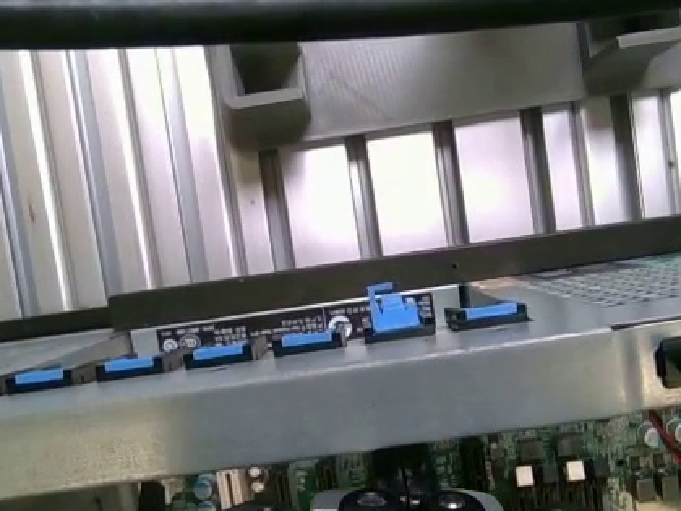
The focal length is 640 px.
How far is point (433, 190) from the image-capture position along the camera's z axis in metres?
0.287

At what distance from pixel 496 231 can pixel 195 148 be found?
140 millimetres

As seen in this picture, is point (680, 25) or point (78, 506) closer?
point (78, 506)

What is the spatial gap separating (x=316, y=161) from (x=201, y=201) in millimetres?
55

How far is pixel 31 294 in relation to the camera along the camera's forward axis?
290 millimetres

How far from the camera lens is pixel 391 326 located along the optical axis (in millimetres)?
144

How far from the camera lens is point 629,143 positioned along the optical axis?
0.937 ft

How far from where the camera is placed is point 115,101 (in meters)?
0.292

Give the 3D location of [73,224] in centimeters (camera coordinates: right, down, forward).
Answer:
(-12.1, -1.4, 29.1)

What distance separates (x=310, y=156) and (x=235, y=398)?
18.5 cm

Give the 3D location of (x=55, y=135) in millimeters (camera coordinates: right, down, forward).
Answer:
(-129, -54, 292)

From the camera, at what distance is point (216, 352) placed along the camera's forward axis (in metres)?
0.139

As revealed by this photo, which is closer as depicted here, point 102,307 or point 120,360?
point 120,360

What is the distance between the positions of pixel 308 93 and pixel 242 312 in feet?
0.328

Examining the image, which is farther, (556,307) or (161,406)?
(556,307)

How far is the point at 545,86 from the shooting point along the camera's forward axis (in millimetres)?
282

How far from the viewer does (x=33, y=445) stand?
11.8 centimetres
